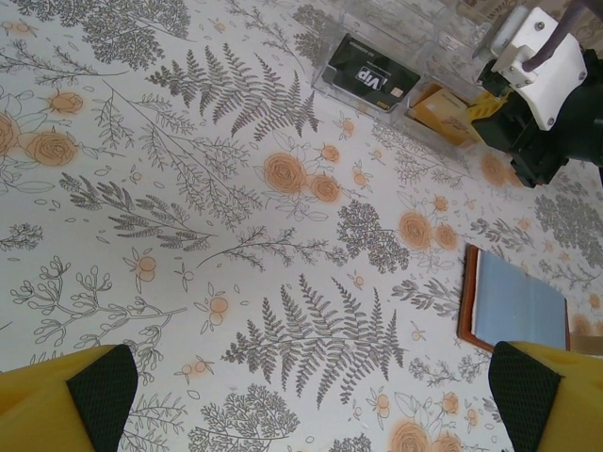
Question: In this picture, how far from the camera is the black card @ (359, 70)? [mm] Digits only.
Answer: 366

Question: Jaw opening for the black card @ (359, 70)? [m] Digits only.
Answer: 0.047

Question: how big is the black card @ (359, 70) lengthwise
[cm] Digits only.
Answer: 8.7

